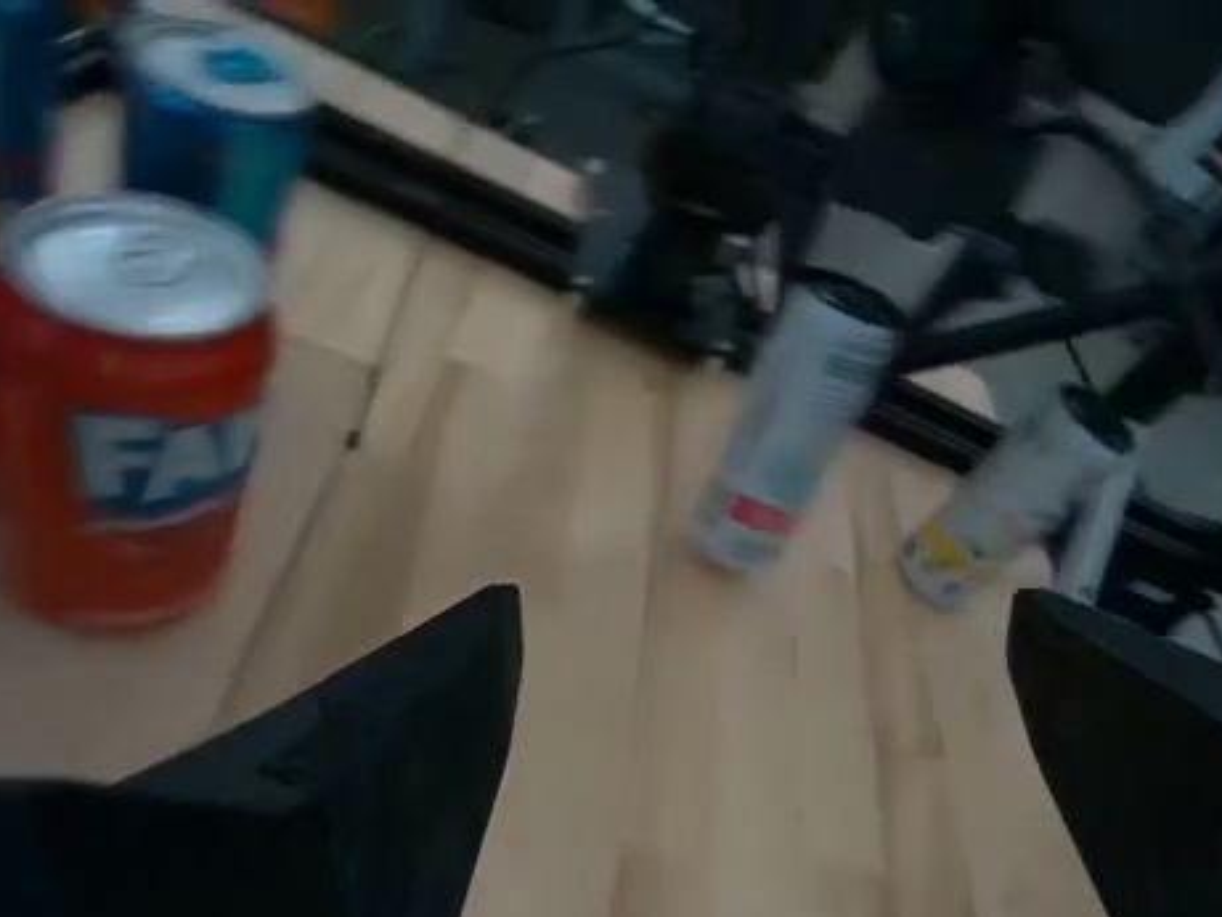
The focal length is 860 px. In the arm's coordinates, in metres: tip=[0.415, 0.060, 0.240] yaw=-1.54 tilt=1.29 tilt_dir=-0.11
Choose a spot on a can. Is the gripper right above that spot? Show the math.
Can: at (125, 306)
Spot straight below the gripper: below the image
Error right in the image ≈ -0.127 m
Error up in the image ≈ 0.106 m
Image right, in the arm's axes = (cos(yaw), sin(yaw)) = (cos(-1.54), sin(-1.54)) = (0.031, -1.000)
Image up, in the arm's axes = (-sin(yaw), cos(yaw)) = (1.000, 0.031)
Move = error right · image right + error up · image up = -0.127 · (0.031, -1.000) + 0.106 · (1.000, 0.031) = (0.102, 0.130) m
Goal = tip + move = (0.415, 0.060) + (0.102, 0.130) = (0.517, 0.190) m
Distance to move = √(0.102² + 0.130²) = 0.165 m
Lined up (within 0.02 m)? 0.165 ≥ 0.02, so no
